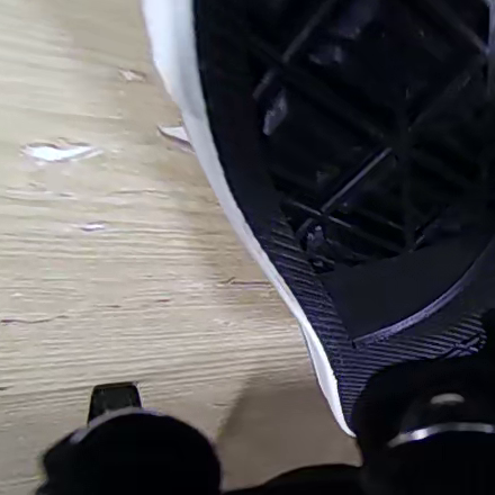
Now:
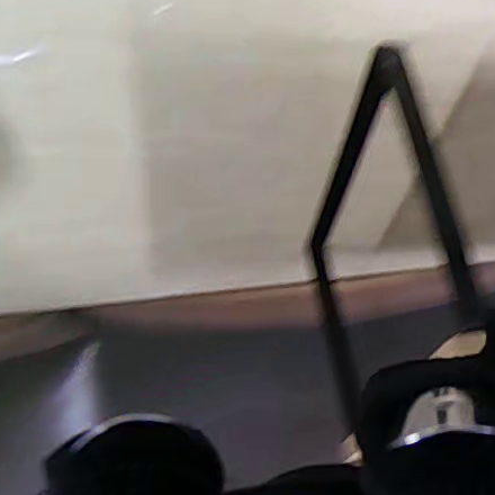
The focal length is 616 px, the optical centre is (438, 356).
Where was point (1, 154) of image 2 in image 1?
out of view
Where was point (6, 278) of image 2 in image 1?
out of view
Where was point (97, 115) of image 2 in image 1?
out of view
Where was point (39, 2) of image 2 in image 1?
out of view
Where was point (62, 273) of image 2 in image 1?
out of view
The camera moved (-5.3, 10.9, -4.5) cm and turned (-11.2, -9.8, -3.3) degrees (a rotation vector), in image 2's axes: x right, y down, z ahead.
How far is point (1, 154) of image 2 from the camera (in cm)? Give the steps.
Match in image 1: out of view, so can't triangulate
Depth ≈ 29.0 cm
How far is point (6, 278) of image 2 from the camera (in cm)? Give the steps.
Match in image 1: out of view, so can't triangulate
Depth ≈ 38.4 cm
